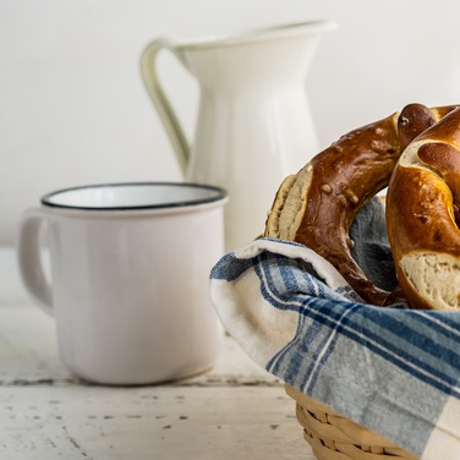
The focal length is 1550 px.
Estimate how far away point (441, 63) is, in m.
1.022
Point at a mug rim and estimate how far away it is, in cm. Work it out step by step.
Position in the image: (200, 201)
Edge pixels: (40, 201), (226, 193)
Apparent span = √((226 - 40)² + (201 - 193)²) = 186 px
Physical span ≈ 9.3 cm
Depth = focal length × physical span / apparent span = 1550 × 9.3 / 186 = 77.5 cm
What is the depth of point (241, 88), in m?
0.824
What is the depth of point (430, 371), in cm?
57.2
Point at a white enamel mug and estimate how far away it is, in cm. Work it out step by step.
Position in the image: (127, 278)
Edge pixels: (83, 187), (176, 378)
Apparent span = √((176 - 83)² + (378 - 187)²) = 212 px
Physical span ≈ 10.3 cm
Depth = focal length × physical span / apparent span = 1550 × 10.3 / 212 = 75.3 cm
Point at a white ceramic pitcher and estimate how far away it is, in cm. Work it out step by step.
Position in the image: (244, 116)
Edge pixels: (234, 248), (248, 33)
Apparent span = √((248 - 234)² + (248 - 33)²) = 215 px
Physical span ≈ 11.6 cm
Depth = focal length × physical span / apparent span = 1550 × 11.6 / 215 = 83.6 cm
